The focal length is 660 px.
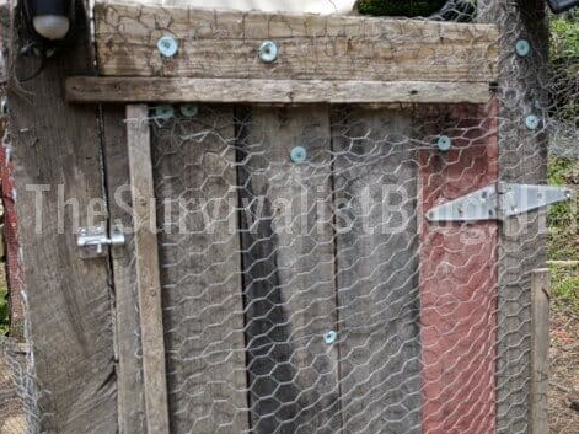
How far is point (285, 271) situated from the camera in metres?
1.45

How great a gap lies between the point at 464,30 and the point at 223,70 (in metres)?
0.59

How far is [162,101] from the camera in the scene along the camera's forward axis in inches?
49.5

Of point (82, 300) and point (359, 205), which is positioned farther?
point (359, 205)

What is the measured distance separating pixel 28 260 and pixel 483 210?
1056mm

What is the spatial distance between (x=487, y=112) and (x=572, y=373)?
2.78 metres

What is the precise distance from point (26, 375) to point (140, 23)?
29.5 inches

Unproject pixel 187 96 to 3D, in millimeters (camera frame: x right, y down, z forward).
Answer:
(-195, -230, 1265)

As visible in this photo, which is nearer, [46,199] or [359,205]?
[46,199]

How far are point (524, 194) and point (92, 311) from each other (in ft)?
3.55

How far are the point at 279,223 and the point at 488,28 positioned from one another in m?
0.68

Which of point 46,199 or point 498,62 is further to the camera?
point 498,62

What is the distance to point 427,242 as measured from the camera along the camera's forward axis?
1605 mm

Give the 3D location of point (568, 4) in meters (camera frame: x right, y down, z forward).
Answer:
(0.63, -0.48, 1.47)

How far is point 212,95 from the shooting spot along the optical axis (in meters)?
1.28

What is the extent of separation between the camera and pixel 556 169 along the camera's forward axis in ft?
18.0

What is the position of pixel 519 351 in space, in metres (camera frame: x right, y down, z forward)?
(0.61, 0.36, 1.74)

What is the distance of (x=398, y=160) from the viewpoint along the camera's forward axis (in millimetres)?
1544

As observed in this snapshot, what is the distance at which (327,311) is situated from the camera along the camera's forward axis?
1500 mm

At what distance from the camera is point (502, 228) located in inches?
65.7

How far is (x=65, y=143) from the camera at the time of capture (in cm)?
123
